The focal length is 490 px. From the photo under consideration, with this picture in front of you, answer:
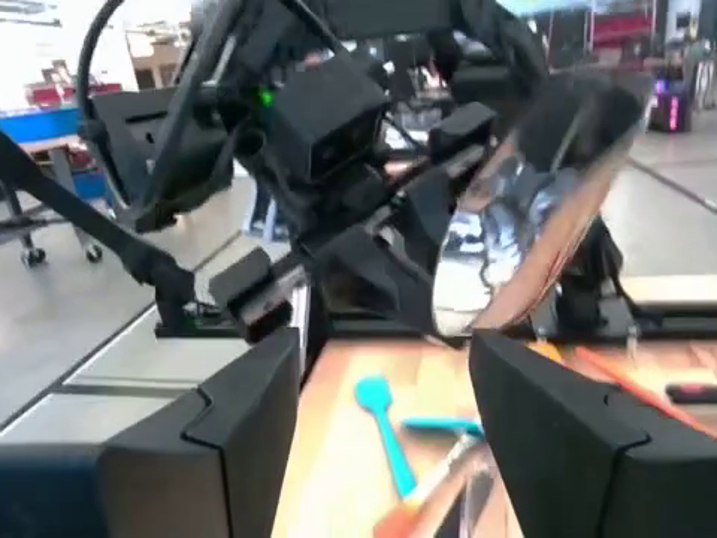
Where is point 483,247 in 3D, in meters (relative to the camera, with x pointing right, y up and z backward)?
(0.046, 0.008, -0.181)

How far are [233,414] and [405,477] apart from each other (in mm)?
434

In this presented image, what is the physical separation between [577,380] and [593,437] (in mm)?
17

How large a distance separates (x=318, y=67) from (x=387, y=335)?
530mm

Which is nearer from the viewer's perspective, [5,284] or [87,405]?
[87,405]

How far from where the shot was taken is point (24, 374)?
2.37m

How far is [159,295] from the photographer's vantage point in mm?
759

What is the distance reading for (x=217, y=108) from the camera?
25.5 centimetres

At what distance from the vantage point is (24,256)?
4074mm

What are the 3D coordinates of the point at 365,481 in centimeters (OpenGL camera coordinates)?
(0.6, -20.4, -46.5)

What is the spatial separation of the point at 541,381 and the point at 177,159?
220 millimetres

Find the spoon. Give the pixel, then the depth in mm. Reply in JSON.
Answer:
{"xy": [375, 395], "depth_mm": 581}

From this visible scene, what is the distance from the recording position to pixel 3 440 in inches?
74.86

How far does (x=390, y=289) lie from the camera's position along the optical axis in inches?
9.19

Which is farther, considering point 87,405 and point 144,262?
point 87,405

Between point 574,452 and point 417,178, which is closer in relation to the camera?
point 574,452

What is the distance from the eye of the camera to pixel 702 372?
557 mm

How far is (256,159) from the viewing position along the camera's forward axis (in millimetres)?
263
